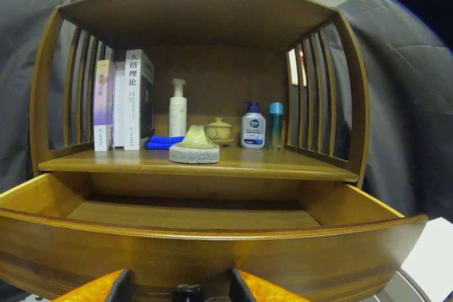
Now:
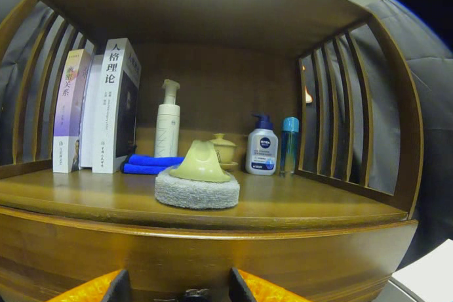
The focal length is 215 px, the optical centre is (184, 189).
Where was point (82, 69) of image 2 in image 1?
[110, 75]
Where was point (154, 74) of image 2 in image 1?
[164, 71]
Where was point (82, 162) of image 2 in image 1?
[115, 143]
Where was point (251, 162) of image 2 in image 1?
[244, 139]
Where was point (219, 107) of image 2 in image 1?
[219, 96]
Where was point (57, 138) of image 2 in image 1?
[97, 127]
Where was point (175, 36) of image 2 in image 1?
[179, 39]
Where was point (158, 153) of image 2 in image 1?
[171, 134]
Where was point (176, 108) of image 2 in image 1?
[183, 100]
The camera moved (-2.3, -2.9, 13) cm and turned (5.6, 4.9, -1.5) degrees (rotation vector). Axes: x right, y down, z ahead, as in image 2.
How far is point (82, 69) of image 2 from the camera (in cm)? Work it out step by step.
Same point in image 1: (110, 75)
Lens distortion: too large to triangulate
Depth: about 26.4 cm
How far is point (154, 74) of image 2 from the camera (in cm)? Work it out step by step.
Same point in image 1: (164, 71)
Lens distortion: too large to triangulate
Depth: about 44.0 cm
